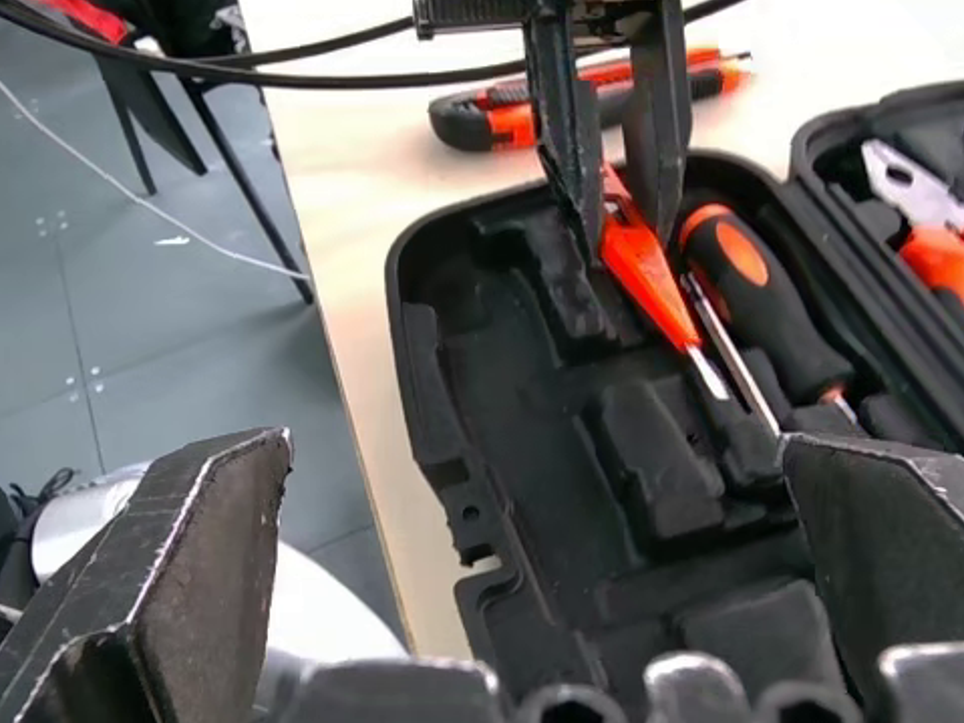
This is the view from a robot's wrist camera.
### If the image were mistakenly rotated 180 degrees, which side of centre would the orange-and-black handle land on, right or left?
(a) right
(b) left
b

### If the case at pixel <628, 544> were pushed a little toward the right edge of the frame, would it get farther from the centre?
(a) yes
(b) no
a

